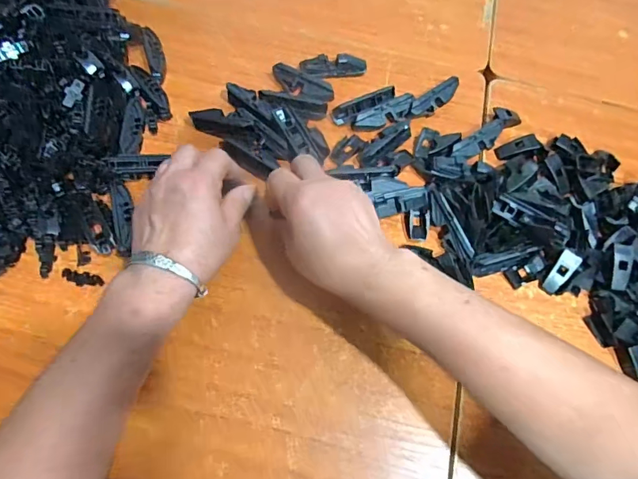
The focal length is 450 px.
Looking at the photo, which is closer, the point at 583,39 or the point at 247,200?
the point at 247,200

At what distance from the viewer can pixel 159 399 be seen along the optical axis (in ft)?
1.143

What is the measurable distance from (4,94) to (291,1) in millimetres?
344

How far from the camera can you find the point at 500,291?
0.409m

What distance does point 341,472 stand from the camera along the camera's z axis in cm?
33.7

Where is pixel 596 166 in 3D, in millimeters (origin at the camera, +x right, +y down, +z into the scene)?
(286, -76, 460)

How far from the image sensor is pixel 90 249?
402 mm

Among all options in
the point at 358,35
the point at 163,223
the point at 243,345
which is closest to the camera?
the point at 163,223

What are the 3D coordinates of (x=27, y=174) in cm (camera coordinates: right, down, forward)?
(-24.8, -5.5, 38.0)

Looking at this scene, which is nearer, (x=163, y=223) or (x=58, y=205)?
(x=163, y=223)

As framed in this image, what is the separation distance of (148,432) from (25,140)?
0.263 meters

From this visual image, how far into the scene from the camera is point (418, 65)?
0.527m

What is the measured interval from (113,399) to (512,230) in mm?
353

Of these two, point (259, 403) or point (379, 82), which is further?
point (379, 82)

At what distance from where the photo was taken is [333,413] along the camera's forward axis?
0.355 meters

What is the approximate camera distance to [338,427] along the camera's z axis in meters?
0.350

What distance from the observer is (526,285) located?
40.8 cm

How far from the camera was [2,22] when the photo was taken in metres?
0.410

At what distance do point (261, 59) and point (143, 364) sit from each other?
373 mm

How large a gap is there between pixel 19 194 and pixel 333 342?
29.5cm

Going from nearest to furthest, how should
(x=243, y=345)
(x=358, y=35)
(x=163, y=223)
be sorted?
(x=163, y=223) < (x=243, y=345) < (x=358, y=35)

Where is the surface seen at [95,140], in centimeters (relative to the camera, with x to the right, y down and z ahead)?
(-19.9, -8.8, 39.8)

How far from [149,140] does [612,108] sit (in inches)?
20.48
